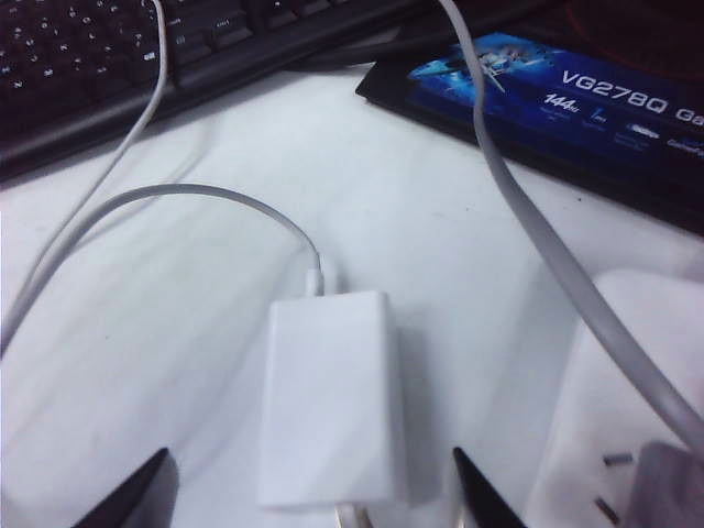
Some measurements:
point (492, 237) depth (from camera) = 0.210 m
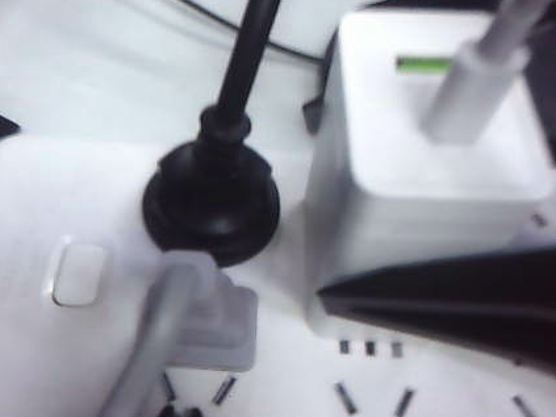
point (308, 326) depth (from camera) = 0.151 m
